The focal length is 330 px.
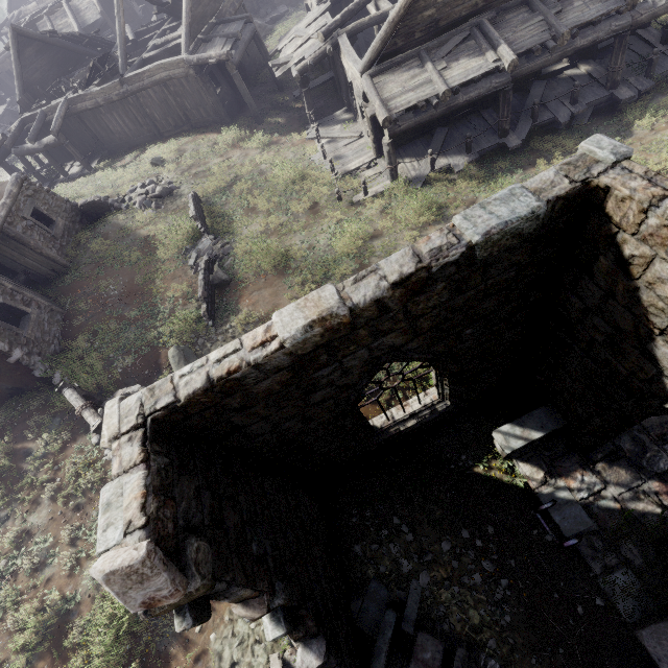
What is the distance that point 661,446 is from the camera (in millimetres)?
6227

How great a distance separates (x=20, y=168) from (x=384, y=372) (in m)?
35.7

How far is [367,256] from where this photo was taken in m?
12.0

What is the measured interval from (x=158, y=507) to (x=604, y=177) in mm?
5247

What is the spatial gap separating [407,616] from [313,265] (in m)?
10.1

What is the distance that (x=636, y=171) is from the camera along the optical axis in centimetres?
315

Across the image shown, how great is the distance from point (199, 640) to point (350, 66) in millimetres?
19317

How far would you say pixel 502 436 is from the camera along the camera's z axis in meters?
6.44

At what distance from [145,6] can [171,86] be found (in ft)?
108

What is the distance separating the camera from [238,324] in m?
11.0

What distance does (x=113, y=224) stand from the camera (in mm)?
15320

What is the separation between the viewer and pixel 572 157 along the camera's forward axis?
349 centimetres

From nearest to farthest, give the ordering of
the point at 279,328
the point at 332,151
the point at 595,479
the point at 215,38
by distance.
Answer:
the point at 279,328 → the point at 595,479 → the point at 332,151 → the point at 215,38

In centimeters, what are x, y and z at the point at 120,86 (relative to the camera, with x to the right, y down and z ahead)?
(-1237, -1437, 1936)

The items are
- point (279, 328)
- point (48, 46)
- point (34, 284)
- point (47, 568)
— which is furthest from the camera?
point (48, 46)

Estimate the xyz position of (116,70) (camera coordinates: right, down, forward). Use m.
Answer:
(-12.80, -15.50, 19.64)

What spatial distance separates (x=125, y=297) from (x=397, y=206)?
11.0 m

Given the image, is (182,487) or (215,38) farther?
(215,38)

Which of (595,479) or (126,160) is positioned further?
(126,160)

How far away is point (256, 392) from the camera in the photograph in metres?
3.88

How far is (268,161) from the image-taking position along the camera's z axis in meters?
17.4

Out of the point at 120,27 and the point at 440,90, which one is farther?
the point at 120,27

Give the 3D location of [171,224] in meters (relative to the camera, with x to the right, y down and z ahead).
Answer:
(-6.76, -4.54, 13.91)
